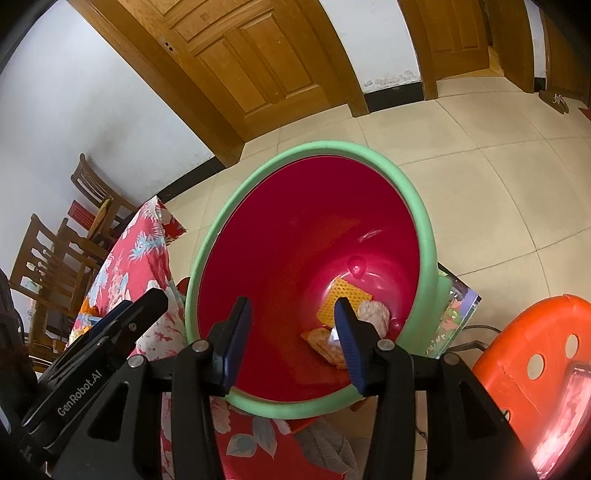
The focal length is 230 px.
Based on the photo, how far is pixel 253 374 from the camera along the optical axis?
21.1 centimetres

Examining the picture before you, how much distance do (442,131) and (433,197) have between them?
415 millimetres

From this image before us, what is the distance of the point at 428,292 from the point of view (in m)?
0.116

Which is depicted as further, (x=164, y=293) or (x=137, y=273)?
(x=137, y=273)

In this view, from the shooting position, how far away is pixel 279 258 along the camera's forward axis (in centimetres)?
33.7

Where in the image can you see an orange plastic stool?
(532, 369)

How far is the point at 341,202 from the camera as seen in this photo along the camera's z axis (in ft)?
0.877

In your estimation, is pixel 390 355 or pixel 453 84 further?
pixel 453 84

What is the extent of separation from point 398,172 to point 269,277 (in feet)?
0.791

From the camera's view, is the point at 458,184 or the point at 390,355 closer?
the point at 390,355

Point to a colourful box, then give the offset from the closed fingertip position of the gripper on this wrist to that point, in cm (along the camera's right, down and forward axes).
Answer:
(456, 314), offset (26.6, 7.8, 16.1)

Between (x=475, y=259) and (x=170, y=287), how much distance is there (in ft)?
2.510

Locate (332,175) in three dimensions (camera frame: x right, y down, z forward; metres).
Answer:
(0.041, -0.073, 0.229)

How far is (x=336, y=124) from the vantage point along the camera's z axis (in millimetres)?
1138

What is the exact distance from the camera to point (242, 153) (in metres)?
1.457

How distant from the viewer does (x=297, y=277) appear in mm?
379

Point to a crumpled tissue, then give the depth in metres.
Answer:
(373, 312), 0.310 metres

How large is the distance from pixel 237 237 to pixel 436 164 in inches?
33.49

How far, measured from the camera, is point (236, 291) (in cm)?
28.5

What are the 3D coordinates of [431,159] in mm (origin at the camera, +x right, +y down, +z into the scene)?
(563, -348, 760)
